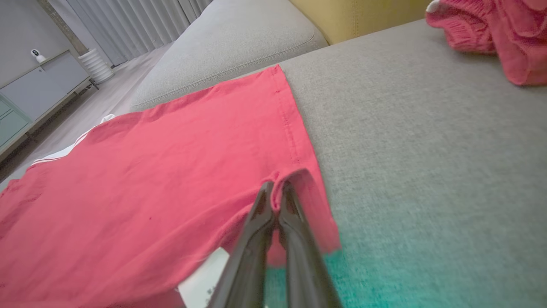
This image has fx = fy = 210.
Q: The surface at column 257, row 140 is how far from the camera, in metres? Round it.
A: Looks like 0.18 m.
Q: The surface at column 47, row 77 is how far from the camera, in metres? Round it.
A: Looks like 1.98 m.
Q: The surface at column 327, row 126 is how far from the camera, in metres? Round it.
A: Looks like 0.17 m.
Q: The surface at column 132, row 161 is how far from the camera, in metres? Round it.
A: Looks like 0.21 m.
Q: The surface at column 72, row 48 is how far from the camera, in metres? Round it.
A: Looks like 2.57 m.
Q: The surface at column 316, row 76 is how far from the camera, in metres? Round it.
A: Looks like 0.23 m.
